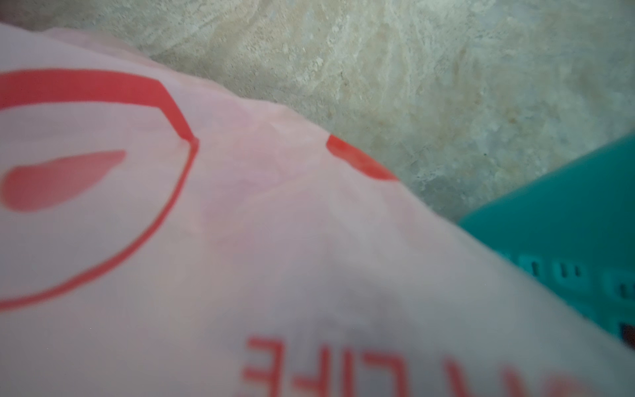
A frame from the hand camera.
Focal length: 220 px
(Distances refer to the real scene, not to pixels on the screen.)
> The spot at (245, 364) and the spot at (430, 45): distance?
20.9 cm
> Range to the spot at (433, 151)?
15.0 cm
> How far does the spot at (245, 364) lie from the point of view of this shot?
8.3 cm
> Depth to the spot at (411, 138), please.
15.0 cm
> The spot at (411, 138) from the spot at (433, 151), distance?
1.7 cm
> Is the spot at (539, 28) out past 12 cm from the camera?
yes
